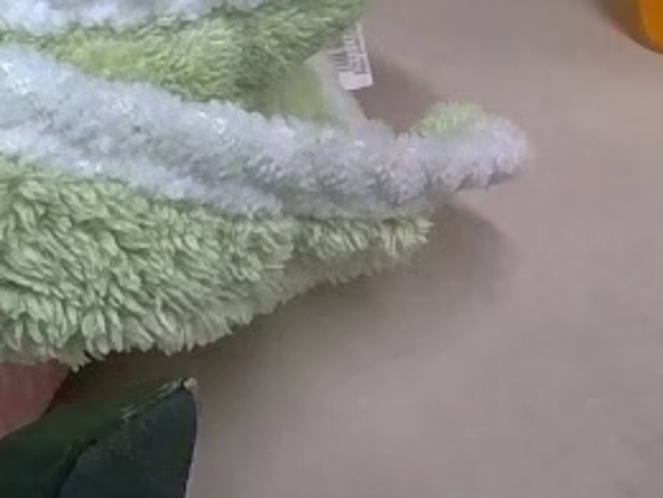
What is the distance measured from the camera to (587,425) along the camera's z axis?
0.154 m

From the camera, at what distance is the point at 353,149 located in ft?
0.429

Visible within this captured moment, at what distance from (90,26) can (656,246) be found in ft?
0.359

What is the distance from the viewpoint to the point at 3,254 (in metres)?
0.108

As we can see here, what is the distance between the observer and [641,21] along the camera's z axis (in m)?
0.233

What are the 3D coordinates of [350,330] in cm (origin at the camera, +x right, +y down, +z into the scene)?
(0.4, 1.4, 17.5)

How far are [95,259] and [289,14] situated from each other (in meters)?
0.043

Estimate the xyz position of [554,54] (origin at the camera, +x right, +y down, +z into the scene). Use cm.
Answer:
(5.1, -4.4, 23.1)

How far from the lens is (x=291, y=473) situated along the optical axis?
0.504ft

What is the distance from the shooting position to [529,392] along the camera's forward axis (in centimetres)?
16.1

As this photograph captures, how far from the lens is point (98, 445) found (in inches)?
3.13

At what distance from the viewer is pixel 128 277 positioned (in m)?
0.116

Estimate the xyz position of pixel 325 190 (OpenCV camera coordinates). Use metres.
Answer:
(-0.001, -0.007, 0.130)

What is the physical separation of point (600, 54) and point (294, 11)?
0.116 m

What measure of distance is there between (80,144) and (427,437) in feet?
0.246

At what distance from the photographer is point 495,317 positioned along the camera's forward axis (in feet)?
0.570
